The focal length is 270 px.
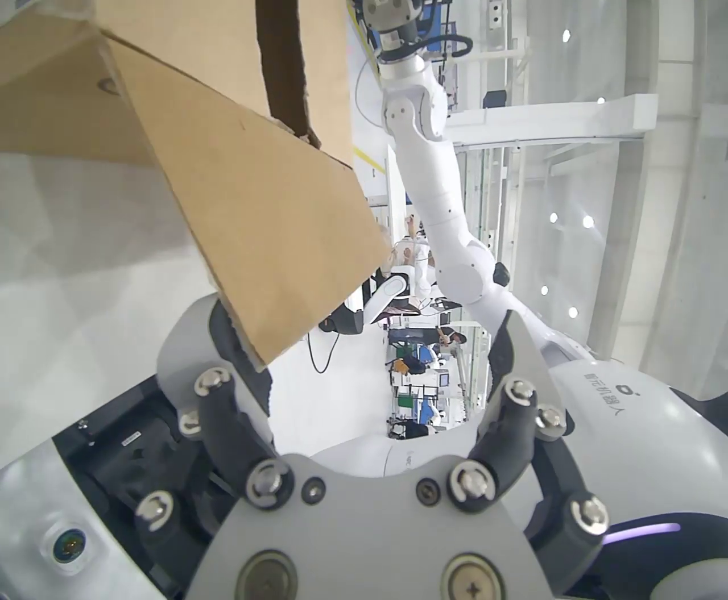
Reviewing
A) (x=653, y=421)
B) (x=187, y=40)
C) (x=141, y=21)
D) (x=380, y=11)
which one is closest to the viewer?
(x=141, y=21)

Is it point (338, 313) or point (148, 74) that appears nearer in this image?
point (148, 74)

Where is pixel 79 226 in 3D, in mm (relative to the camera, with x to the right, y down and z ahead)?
(-225, -57, 195)

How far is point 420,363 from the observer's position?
5.452 m

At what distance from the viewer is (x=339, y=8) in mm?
282

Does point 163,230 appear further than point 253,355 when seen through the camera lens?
Yes

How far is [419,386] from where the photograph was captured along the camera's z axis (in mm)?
5788

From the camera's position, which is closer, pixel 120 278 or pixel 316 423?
pixel 120 278

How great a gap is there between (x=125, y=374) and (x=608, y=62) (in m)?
8.695

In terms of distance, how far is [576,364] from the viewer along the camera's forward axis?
0.399 meters

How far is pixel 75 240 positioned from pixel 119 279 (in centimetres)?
4.3

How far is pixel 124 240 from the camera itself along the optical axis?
0.752ft

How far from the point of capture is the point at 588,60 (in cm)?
521.1

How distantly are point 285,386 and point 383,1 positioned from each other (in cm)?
184.1

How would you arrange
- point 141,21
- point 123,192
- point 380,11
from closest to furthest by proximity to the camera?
point 141,21 → point 123,192 → point 380,11

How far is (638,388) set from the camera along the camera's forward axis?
0.316 metres

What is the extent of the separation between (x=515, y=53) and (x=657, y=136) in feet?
11.465

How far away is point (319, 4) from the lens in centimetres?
24.1

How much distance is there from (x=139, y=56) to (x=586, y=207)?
8.571 m

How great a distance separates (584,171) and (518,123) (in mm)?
2240

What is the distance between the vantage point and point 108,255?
0.216m

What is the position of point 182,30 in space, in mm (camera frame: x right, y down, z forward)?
(-84, -118, 108)

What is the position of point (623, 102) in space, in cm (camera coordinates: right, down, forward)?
(522.1, -411.8, 508.6)
